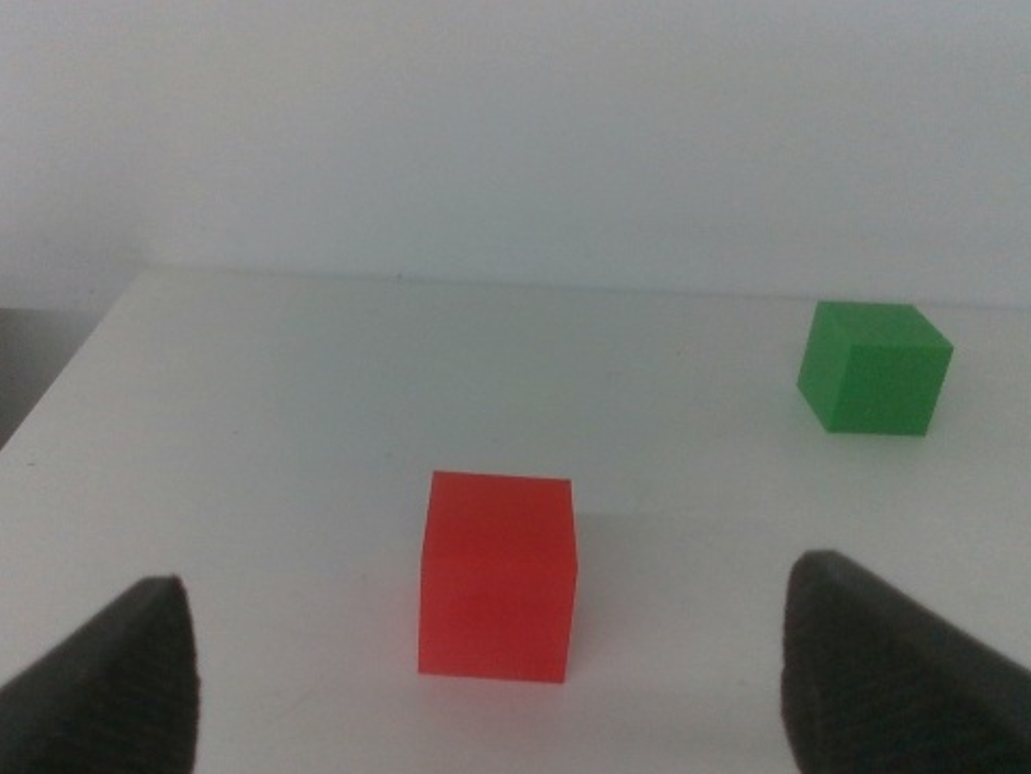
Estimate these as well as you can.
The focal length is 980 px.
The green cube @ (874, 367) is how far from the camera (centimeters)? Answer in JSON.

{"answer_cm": 48.2}

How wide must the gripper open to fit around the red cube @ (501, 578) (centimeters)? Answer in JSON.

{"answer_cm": 5.1}

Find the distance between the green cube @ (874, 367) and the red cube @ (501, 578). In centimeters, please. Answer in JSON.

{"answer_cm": 25.7}

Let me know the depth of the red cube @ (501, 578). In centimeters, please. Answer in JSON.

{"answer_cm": 32.4}

